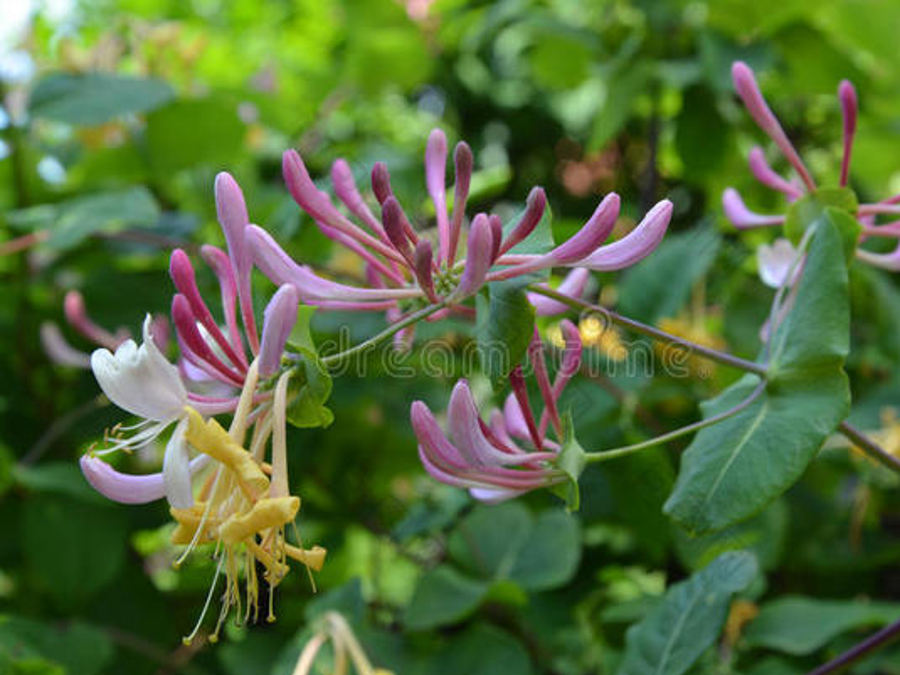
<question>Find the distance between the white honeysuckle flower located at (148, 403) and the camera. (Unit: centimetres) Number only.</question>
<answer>25.2</answer>
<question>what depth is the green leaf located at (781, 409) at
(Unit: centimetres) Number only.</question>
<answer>29.4</answer>
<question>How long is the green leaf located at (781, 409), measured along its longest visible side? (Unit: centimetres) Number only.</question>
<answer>6.8</answer>
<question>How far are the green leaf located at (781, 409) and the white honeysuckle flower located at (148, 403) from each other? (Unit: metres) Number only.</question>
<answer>0.123</answer>
